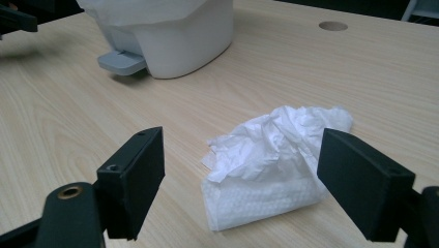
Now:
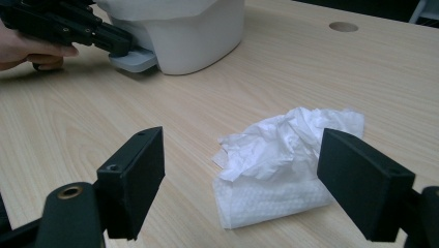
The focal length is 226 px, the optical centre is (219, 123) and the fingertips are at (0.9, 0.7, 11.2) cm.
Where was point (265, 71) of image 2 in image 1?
[255, 72]
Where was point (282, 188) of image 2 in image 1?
[269, 188]
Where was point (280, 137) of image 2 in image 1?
[266, 136]
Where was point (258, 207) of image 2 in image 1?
[245, 207]
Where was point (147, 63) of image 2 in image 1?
[136, 66]
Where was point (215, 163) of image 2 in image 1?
[204, 165]
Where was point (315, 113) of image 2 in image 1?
[300, 111]
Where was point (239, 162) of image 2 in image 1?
[227, 163]
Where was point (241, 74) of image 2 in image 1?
[231, 76]
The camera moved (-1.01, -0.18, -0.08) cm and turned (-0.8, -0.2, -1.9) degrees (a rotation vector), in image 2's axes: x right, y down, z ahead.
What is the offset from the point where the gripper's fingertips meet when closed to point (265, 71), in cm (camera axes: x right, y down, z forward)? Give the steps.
In image 1: (255, 72)
Lens distortion: small
Without the rotation = (255, 72) rotated by (0.8, 0.2, 1.9) degrees = (258, 70)
Disparity in x = 258 - 265 = -7 px, too small to triangulate
Estimated depth: about 30.7 cm
Right of the camera = (x - centre x) * depth / focal length = (265 - 219) * 30.7 / 226 = 6.2 cm
Down from the camera = (y - centre y) * depth / focal length = (71 - 123) * 30.7 / 226 = -7.1 cm
From the fingertips = (right, down, depth) - fingertips = (6.2, -7.1, 30.7) - (0.9, 0.7, 11.2) = (5.3, -7.8, 19.5) cm
Between the fingers? no
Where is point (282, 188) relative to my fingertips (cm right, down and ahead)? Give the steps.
In image 1: (269, 188)
Lens distortion: small
Without the rotation = (269, 188) rotated by (0.8, 0.2, 1.9) degrees = (268, 186)
Disparity in x = 268 - 282 = -14 px
Pixels from centre = 268 - 219 = 49 px
Depth = (focal length * move right - pixels from centre * move ahead) / disparity = (226 * (-1.01) - 49 * (-0.08)) / (-14) = (-228.26 - (-3.92)) / (-14) = -224.34 / (-14) = 16.0 cm
Right of the camera = (x - centre x) * depth / focal length = (282 - 219) * 16.0 / 226 = 4.5 cm
Down from the camera = (y - centre y) * depth / focal length = (188 - 123) * 16.0 / 226 = 4.6 cm
From the fingertips = (right, down, depth) - fingertips = (4.5, 4.6, 16.0) - (0.9, 0.7, 11.2) = (3.6, 3.9, 4.8) cm
Between the fingers? no
